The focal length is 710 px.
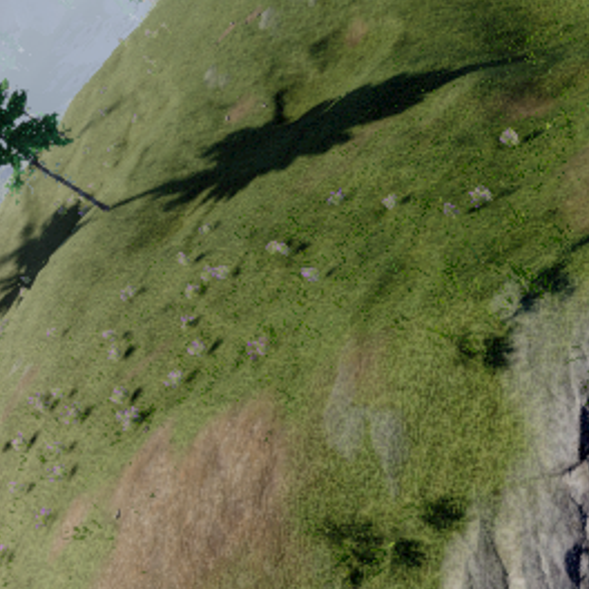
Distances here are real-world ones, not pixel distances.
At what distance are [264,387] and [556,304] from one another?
27.9ft

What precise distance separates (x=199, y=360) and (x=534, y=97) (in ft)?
48.2

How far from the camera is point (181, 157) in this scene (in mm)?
38430

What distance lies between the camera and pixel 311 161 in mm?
30372

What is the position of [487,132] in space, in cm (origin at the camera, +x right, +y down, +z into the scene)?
(663, -555, 2342)

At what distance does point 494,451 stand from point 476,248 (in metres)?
5.39

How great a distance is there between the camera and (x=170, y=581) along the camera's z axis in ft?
64.3

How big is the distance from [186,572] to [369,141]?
53.5 feet

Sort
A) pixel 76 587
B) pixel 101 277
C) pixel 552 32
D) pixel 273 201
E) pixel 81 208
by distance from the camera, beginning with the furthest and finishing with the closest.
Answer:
pixel 81 208 > pixel 101 277 > pixel 273 201 > pixel 552 32 > pixel 76 587

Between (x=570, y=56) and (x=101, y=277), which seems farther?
(x=101, y=277)

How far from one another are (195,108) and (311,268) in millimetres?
20934

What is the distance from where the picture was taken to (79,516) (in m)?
24.7

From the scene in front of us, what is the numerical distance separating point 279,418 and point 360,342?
8.92 ft

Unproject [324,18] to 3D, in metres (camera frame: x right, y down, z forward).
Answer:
(1.55, -14.94, 36.70)

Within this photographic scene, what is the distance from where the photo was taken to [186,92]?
42.2m

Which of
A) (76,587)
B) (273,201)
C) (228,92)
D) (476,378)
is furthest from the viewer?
(228,92)

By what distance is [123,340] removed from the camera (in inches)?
1203

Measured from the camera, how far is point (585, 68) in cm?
2340

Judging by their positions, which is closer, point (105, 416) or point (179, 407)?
point (179, 407)

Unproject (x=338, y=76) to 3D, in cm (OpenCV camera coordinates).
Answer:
(212, -1084, 3417)

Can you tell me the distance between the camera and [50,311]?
122 ft

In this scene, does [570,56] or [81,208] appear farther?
[81,208]

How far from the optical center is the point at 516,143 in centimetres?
2192
